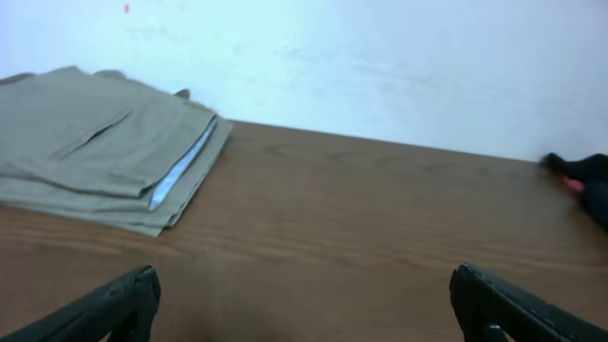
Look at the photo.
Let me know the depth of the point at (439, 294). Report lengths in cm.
about 33.9 cm
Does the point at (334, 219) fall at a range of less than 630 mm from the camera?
yes
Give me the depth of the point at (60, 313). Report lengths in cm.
about 6.4 cm
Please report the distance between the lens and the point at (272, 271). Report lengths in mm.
about 319 mm
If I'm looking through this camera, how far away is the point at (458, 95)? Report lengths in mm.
about 625 mm
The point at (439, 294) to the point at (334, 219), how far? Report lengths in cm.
about 14.9 cm
